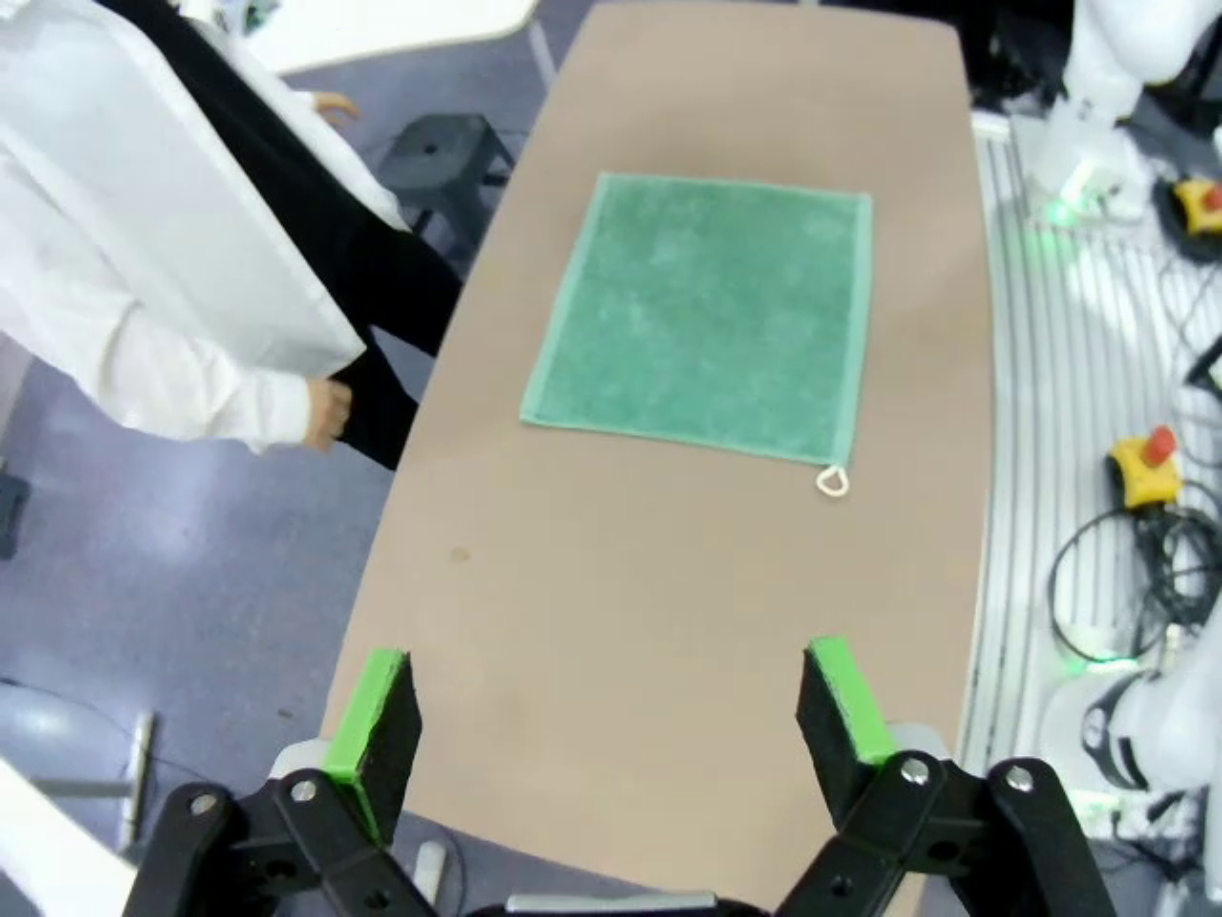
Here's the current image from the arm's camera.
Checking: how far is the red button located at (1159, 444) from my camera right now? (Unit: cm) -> About 60.4 centimeters
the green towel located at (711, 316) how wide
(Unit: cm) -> About 34.0 centimeters
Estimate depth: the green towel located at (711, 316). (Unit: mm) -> About 719 millimeters
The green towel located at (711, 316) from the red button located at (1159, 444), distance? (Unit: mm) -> About 540 millimeters
